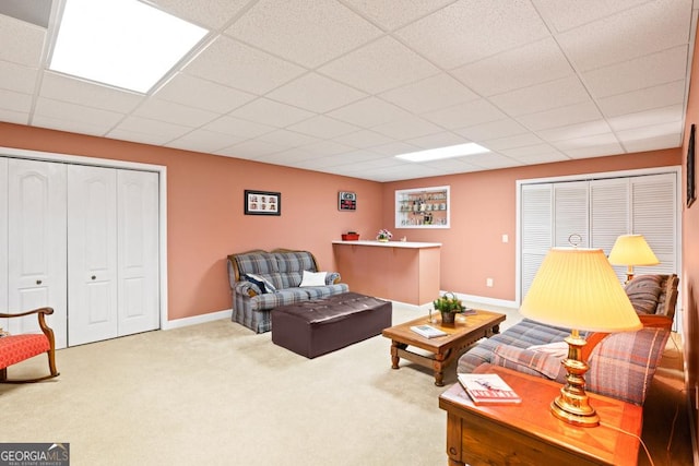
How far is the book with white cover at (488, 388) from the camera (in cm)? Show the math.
Endpoints: (457, 374), (520, 401)
Actual span ≈ 30.8 cm
Span in pixels = √((520 - 457)² + (401 - 374)²) = 69 px
Focal length ≈ 340 px
Distance from the camera = focal length × actual span / span in pixels = 340 × 30.8 / 69 = 151.8 cm
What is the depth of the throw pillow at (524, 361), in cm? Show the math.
Endpoints: (492, 355), (563, 361)
Actual span ≈ 37.4 cm
Span in pixels = √((563 - 492)² + (361 - 355)²) = 71 px
Distance from the camera = focal length × actual span / span in pixels = 340 × 37.4 / 71 = 179.1 cm
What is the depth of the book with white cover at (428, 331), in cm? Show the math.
Endpoints: (410, 328), (446, 334)
Actual span ≈ 33.1 cm
Span in pixels = √((446 - 410)² + (334 - 328)²) = 36 px
Distance from the camera = focal length × actual span / span in pixels = 340 × 33.1 / 36 = 312.6 cm
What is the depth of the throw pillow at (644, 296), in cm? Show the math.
Endpoints: (643, 275), (643, 314)
Actual span ≈ 29.4 cm
Span in pixels = 314 - 275 = 39 px
Distance from the camera = focal length × actual span / span in pixels = 340 × 29.4 / 39 = 256.3 cm
